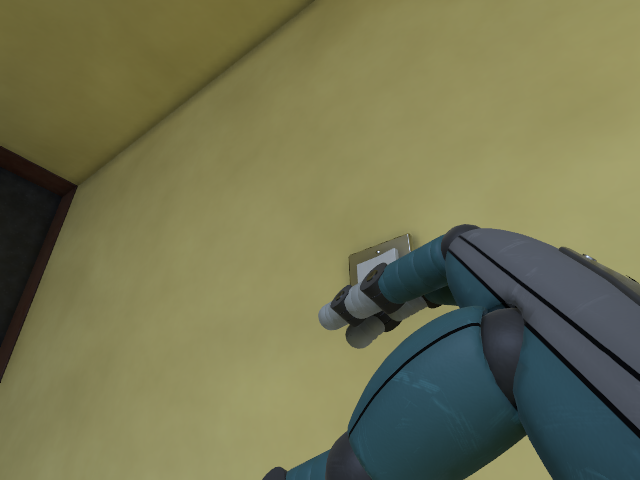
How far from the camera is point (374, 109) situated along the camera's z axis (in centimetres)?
64.3

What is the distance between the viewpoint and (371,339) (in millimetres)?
176

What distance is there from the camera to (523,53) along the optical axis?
51.3 cm

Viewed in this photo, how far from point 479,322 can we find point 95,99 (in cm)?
132.8

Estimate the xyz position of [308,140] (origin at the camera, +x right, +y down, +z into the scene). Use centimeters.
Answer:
(-2.0, -16.9, 71.6)

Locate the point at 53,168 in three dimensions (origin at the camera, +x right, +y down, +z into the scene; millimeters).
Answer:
(-880, -236, 1394)

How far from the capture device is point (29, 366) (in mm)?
1034

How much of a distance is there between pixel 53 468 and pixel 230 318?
1.540 feet

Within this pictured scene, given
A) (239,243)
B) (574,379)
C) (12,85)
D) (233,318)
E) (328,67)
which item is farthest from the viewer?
(12,85)

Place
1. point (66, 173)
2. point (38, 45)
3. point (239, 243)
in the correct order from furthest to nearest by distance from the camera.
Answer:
point (66, 173) → point (38, 45) → point (239, 243)

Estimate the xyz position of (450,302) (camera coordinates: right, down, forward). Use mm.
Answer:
(45, 22, 146)

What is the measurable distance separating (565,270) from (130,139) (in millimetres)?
1398

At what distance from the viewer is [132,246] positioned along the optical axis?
96.9 cm

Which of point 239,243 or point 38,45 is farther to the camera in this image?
point 38,45

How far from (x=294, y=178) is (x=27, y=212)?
1.17m

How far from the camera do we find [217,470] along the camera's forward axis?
523 millimetres

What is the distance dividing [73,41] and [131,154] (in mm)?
331

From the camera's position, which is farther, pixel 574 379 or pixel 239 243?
pixel 239 243

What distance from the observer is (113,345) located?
2.696 ft

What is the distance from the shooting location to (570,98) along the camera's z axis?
0.45 metres

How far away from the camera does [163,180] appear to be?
1.03 metres

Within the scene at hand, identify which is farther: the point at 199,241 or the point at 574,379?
the point at 199,241

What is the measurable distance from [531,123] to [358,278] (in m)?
0.26
